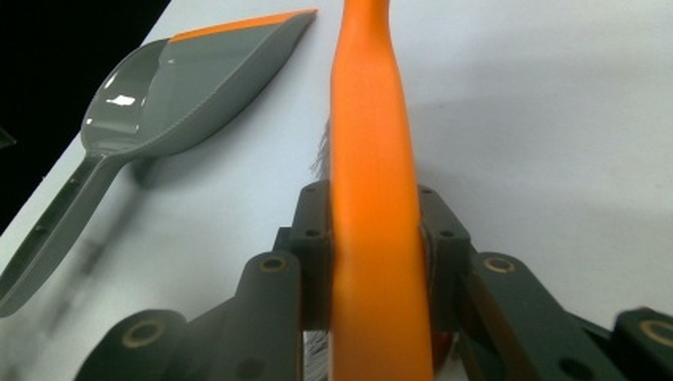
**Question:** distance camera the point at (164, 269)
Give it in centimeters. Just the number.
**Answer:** 19.6

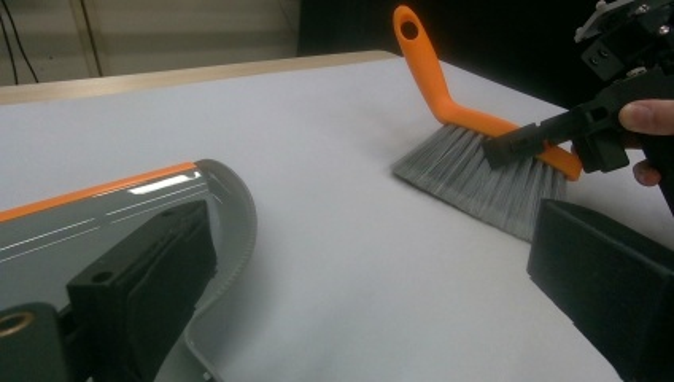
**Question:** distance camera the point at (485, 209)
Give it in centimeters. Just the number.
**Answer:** 27.2

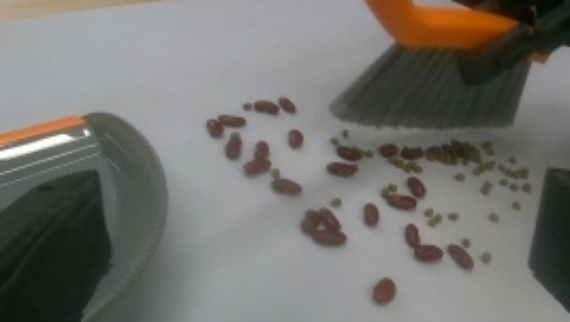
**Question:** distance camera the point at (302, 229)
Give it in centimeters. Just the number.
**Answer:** 22.7

